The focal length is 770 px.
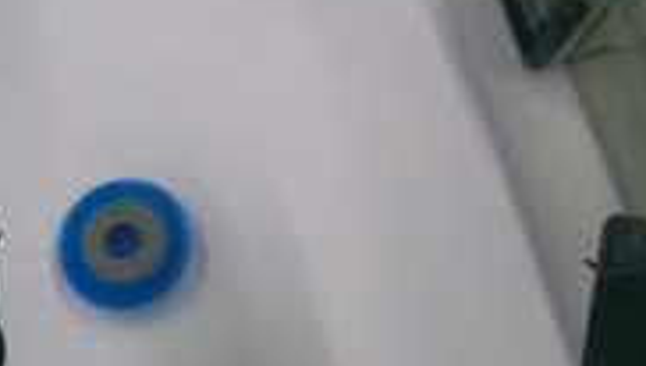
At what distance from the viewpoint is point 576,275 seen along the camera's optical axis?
0.171 m

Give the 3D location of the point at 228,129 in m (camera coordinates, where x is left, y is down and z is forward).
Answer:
(0.022, -0.012, 0.177)

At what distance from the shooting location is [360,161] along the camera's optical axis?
17.6 centimetres

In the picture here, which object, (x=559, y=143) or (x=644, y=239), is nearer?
(x=644, y=239)

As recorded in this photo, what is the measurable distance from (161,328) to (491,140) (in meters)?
0.084

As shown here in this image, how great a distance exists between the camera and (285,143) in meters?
0.176

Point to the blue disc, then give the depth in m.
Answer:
(126, 246), 0.161 m

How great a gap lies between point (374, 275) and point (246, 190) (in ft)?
0.110

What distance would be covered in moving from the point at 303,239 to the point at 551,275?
0.053m

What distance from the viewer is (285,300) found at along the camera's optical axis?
165 millimetres

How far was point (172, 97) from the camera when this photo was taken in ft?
0.585

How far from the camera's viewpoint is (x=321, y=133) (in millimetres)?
178

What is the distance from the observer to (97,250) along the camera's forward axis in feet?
0.516

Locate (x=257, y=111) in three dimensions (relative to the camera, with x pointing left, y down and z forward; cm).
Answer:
(1.6, -1.6, 17.9)

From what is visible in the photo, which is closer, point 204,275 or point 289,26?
point 204,275

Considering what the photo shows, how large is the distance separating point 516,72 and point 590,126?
2.0 centimetres

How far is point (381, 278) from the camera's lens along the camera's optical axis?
0.168m

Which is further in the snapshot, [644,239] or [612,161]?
[612,161]
